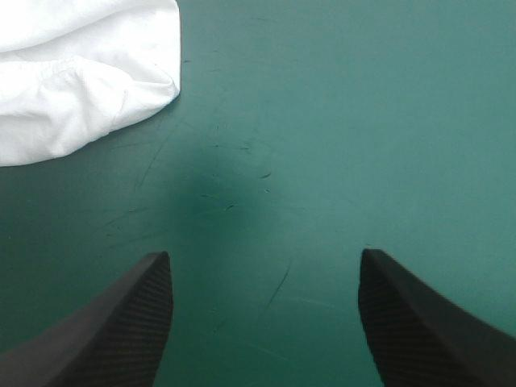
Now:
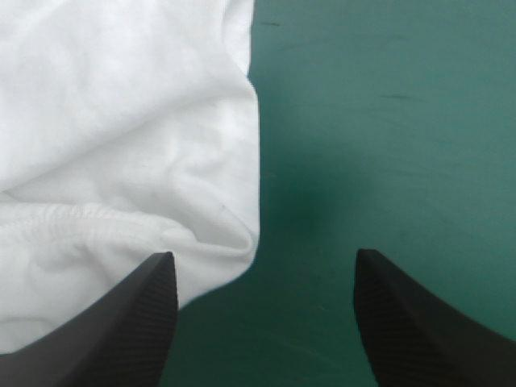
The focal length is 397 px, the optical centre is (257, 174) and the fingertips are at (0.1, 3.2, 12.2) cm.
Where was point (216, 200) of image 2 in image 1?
[151, 61]
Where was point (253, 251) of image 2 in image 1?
[173, 86]
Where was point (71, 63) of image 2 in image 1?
out of view
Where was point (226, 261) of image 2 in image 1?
[153, 90]
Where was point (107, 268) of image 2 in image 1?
[88, 92]
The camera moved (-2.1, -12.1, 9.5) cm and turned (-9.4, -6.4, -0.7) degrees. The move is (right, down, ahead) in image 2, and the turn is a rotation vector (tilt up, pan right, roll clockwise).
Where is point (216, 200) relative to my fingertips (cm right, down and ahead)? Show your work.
Match in image 1: (151, 61)
Lens distortion: small
With the camera's turn undone = (151, 61) rotated by (9.4, 6.4, 0.7) degrees = (194, -11)
Disparity in y = -11 - 200 = -211 px
Pixels from centre = -11 - 174 = -185 px
Depth = (focal length · move down - pixels from centre · move ahead) / disparity = (397 · (-12.1) - (-185) · 9.5) / (-211) = (-4803.7 - (-1757.5)) / (-211) = -3046.2 / (-211) = 14.4 cm
Right of the camera = (x - centre x) · depth / focal length = (216 - 257) · 14.4 / 397 = -1.5 cm
Down from the camera = (y - centre y) · depth / focal length = (200 - 174) · 14.4 / 397 = 0.9 cm
Offset = (right, down, depth) - fingertips = (-1.5, 0.9, 14.4) - (0.1, 3.2, 12.2) = (-1.6, -2.3, 2.2) cm
Between the fingers? no
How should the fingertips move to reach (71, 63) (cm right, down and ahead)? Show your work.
Match in image 1: out of view, so can't triangulate
Estimated depth ≈ 14.0 cm
Right of the camera = (x - centre x) · depth / focal length = (71 - 257) · 14.0 / 397 = -6.6 cm
Down from the camera = (y - centre y) · depth / focal length = (63 - 174) · 14.0 / 397 = -3.9 cm
Offset = (right, down, depth) - fingertips = (-6.6, -3.9, 14.0) - (0.1, 3.2, 12.2) = (-6.7, -7.1, 1.8) cm
Between the fingers? no
